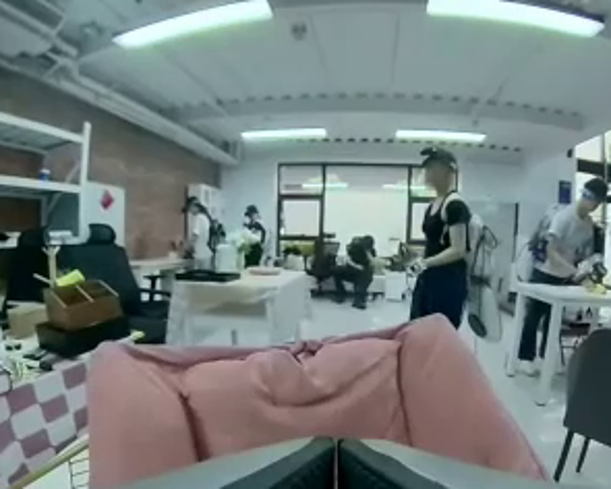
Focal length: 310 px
viewer distance to the point at 160,260:
3.89 m
depth at the point at 177,123:
4.09 m
the point at 462,340 vs the point at 137,214 farther:
the point at 137,214
